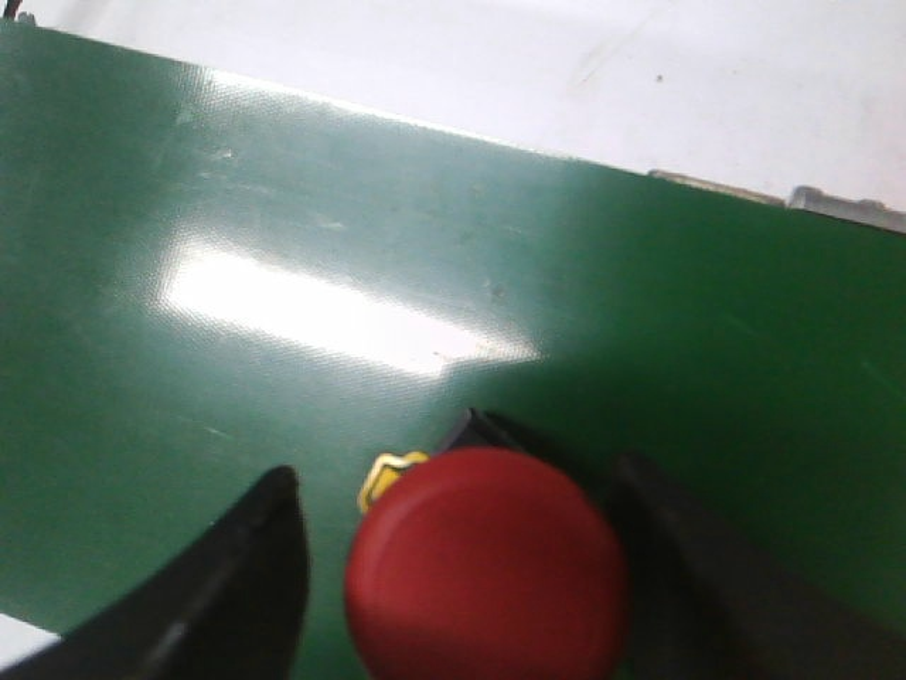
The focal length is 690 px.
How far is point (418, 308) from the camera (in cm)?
16.5
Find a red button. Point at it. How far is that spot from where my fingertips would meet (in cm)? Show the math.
Where the fingertips would meet: at (461, 513), depth ≈ 11.7 cm
Red button: at (486, 573), depth ≈ 8.8 cm
Ahead = object depth - fingertip depth = 8.8 - 11.7 = -2.9 cm
Right of the fingertips ≈ 0.3 cm
Down from the fingertips ≈ 0.0 cm
Straight-line distance = sqrt(ahead^2 + right^2 + down^2) = sqrt((-2.9)^2 + 0.3^2 + 0.0^2) = 2.9 cm
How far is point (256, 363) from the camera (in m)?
0.17
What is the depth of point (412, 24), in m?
0.25
